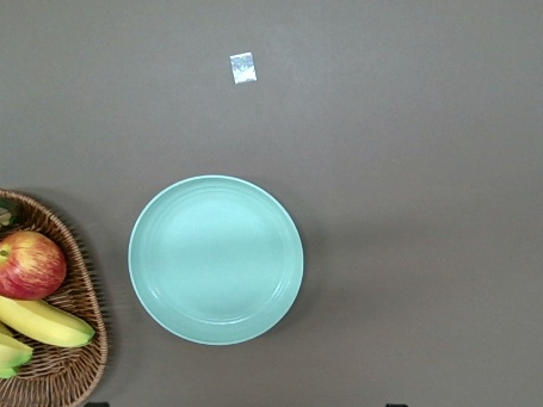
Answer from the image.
The actual distance between the point at x=98, y=182 and the point at x=467, y=357 is close to 491 millimetres.
In this image, the depth of the point at x=467, y=357 is roughly 556 millimetres.
In camera coordinates, the point at x=98, y=182 has a depth of 534 millimetres.
The estimated depth of the point at x=361, y=361 from the camera is 558 millimetres.
The picture puts the point at x=130, y=84 at a depth of 520 millimetres.
Between the point at x=215, y=374 and the point at x=124, y=53, the distance is 389 millimetres.
